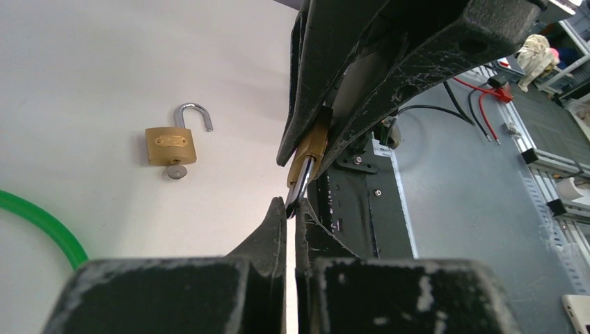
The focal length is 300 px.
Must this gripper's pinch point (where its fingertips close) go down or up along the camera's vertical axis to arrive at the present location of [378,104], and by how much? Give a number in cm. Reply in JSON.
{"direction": "up", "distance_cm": 4.4}

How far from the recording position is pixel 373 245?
1.233 ft

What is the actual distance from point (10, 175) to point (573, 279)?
0.787 m

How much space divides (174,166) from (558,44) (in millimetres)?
4401

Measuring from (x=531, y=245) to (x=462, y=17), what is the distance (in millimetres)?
585

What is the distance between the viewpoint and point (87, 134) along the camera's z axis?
0.996ft

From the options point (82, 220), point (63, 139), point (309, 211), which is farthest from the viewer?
point (63, 139)

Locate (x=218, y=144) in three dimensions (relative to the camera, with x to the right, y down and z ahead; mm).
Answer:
(-94, -28, 362)

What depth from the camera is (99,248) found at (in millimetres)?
260

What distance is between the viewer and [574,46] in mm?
3125

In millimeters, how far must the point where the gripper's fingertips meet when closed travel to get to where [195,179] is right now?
209

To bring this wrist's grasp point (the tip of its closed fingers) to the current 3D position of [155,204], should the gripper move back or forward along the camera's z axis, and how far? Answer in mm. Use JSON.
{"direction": "forward", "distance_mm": 148}

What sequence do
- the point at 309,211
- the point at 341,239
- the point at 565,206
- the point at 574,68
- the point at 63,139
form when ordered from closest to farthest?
the point at 309,211, the point at 63,139, the point at 341,239, the point at 565,206, the point at 574,68

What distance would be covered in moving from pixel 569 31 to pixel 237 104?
166.82 inches

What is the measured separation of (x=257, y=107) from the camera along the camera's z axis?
0.416 metres

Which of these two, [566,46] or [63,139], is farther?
[566,46]

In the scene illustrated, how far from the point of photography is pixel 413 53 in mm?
97

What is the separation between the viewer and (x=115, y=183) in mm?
292

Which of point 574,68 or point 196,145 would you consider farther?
point 574,68

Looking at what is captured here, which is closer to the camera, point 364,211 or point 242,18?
point 364,211

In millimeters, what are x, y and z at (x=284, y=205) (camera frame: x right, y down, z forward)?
(-5, 17, 132)

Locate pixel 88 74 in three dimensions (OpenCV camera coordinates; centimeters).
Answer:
(-23.7, -10.6, 33.6)

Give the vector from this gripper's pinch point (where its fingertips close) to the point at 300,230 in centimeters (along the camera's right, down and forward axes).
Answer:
(0.3, 0.3, -4.9)

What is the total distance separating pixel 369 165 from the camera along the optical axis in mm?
435

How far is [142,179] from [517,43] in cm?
31.5

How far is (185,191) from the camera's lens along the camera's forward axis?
317 millimetres

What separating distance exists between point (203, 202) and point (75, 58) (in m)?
0.224
